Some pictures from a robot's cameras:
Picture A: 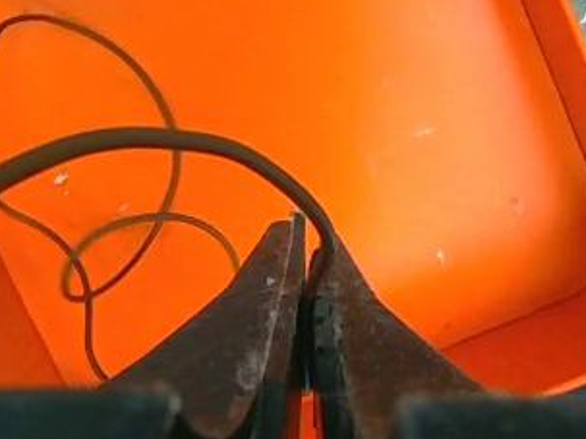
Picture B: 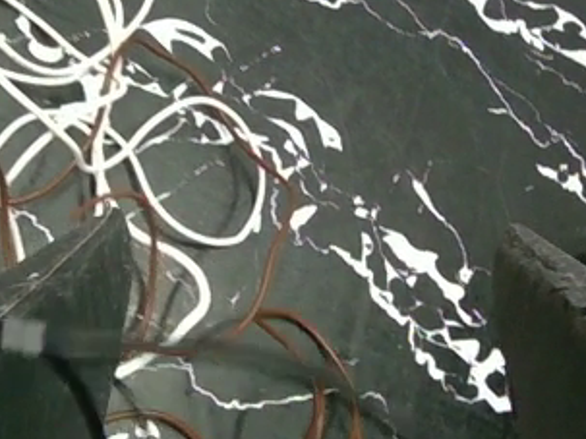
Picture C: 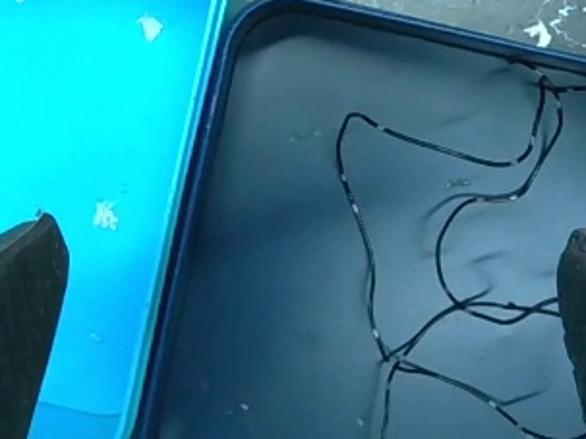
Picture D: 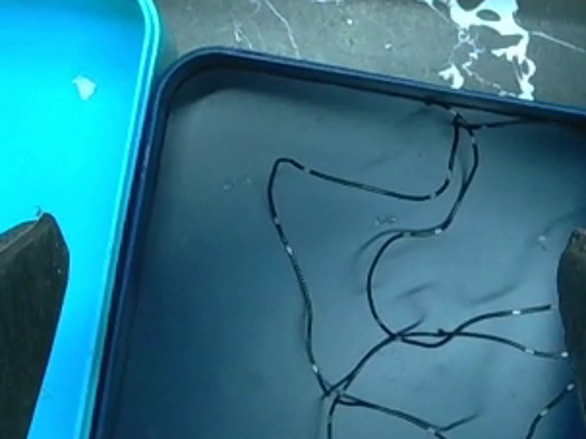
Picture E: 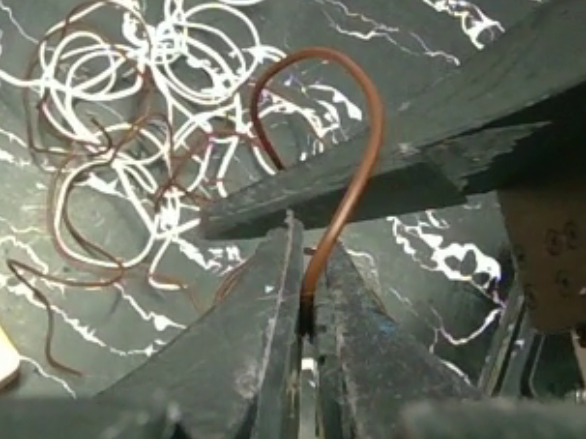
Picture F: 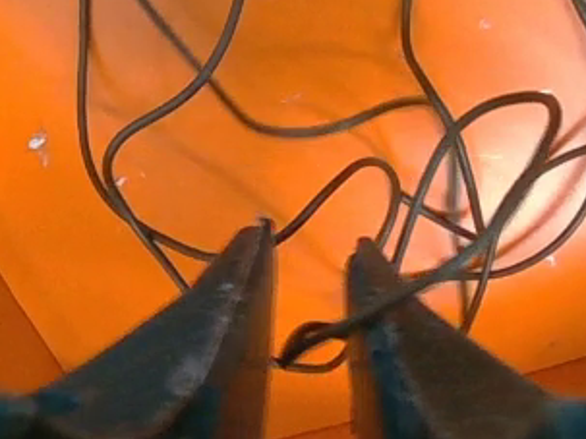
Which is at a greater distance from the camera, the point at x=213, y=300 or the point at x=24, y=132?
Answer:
point at x=24, y=132
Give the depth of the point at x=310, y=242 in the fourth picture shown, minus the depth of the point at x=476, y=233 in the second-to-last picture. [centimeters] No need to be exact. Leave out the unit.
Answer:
-18
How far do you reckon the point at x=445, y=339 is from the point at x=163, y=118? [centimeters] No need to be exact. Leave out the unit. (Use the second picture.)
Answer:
12
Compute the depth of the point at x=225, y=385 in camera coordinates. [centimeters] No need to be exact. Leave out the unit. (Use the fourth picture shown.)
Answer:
33
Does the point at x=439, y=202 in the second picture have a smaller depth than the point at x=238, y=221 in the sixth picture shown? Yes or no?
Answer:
no
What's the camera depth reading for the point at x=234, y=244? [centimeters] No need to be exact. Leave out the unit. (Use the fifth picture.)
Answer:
46
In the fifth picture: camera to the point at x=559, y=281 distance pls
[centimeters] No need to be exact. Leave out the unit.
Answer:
19
